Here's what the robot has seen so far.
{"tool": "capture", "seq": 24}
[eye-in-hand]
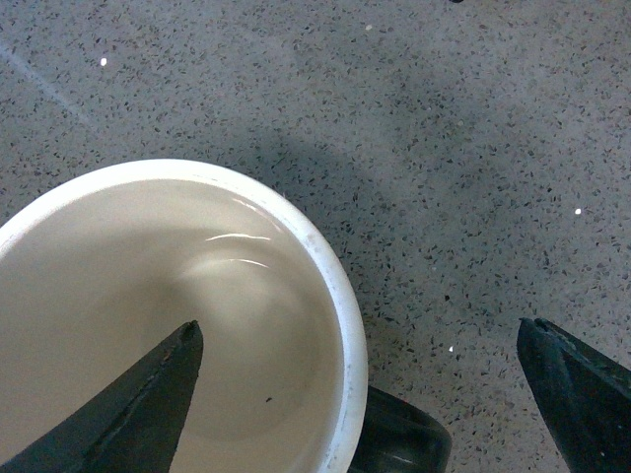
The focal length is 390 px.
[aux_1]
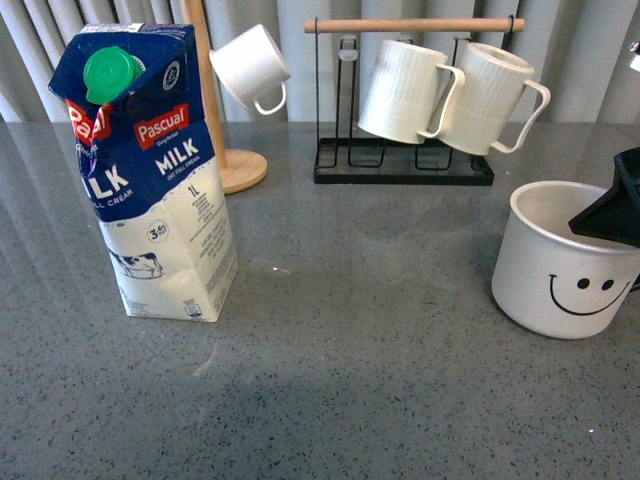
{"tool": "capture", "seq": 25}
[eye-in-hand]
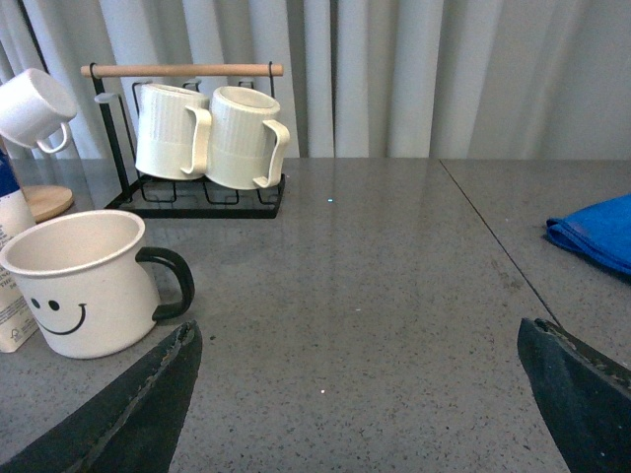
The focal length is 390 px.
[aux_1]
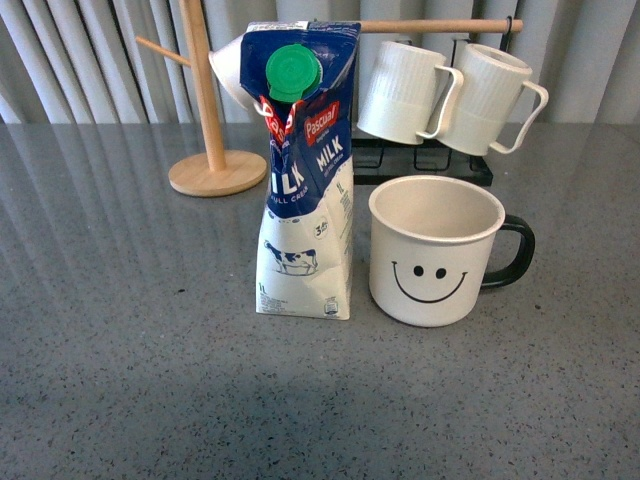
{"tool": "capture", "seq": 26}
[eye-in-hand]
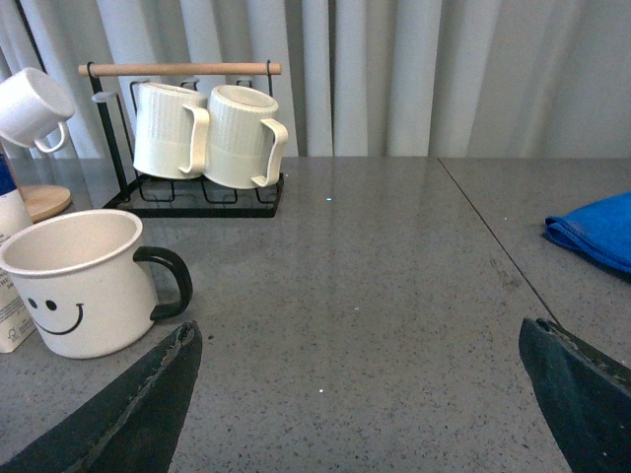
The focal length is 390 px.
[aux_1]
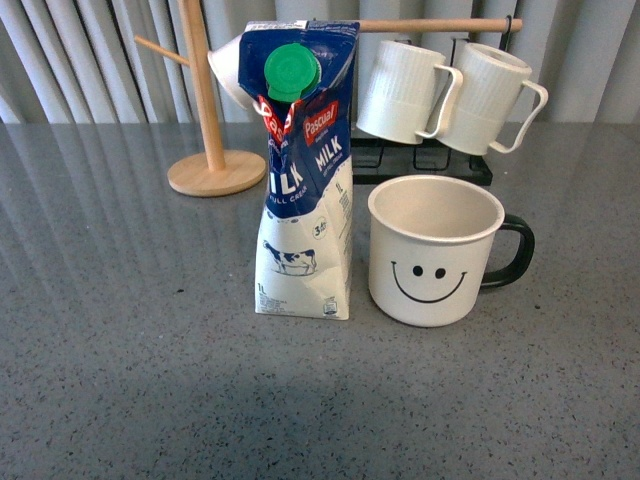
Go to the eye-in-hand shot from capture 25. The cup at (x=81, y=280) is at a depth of 0.262 metres.
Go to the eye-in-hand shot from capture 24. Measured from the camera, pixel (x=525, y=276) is 0.180 metres away.
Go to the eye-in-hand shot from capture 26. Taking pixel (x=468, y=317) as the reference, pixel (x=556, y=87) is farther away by 0.350 metres.
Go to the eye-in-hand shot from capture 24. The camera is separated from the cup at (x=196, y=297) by 0.162 metres.
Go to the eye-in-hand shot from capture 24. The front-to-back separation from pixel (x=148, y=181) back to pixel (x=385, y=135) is 0.099 metres.
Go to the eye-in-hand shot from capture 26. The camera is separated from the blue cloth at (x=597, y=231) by 0.421 metres.
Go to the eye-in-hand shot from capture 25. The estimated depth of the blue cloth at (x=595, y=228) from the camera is 0.424 metres.
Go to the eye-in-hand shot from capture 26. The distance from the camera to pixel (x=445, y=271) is 0.398 metres.
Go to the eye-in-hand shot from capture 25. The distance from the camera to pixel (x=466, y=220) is 0.497 metres.
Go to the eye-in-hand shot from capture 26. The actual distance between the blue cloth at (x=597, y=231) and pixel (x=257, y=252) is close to 0.370 metres.
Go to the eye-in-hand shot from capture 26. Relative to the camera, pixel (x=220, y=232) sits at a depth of 0.477 metres.
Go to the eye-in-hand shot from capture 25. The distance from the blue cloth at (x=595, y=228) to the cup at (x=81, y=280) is 0.493 metres.
